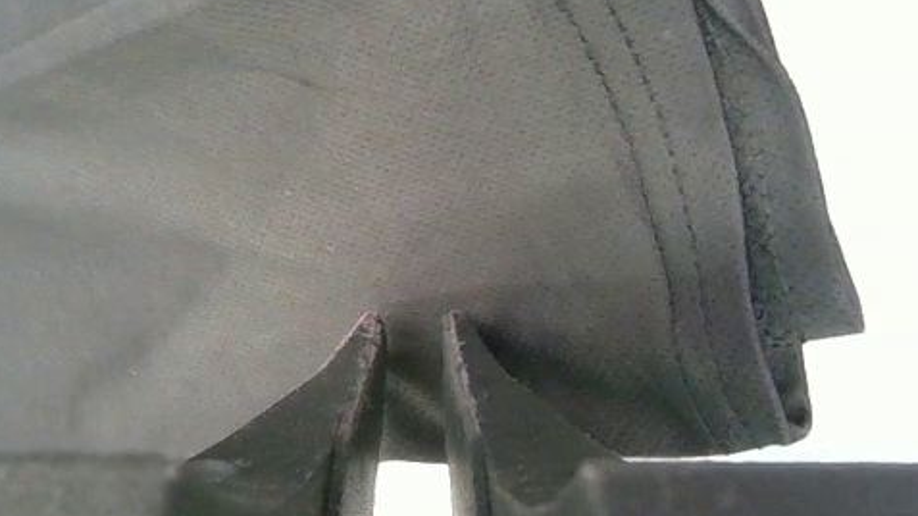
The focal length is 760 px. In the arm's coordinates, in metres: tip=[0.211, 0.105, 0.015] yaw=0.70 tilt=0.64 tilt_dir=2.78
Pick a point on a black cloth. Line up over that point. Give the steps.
Black cloth: at (208, 62)
Where the gripper would land: (413, 331)
Error right in the image ≈ -0.040 m
Error up in the image ≈ 0.050 m
Image right, in the arm's axes = (cos(yaw), sin(yaw)) = (cos(0.70), sin(0.70)) = (0.765, 0.644)
Image up, in the arm's axes = (-sin(yaw), cos(yaw)) = (-0.644, 0.765)
Move = error right * image right + error up * image up = -0.040 * (0.765, 0.644) + 0.050 * (-0.644, 0.765) = (-0.063, 0.012) m
Goal = tip + move = (0.211, 0.105) + (-0.063, 0.012) = (0.148, 0.117) m
Distance to move = sqrt((-0.063)^2 + 0.012^2) = 0.064 m
Lined up before the move (within 0.02 m)? 0.064 >= 0.02, so no
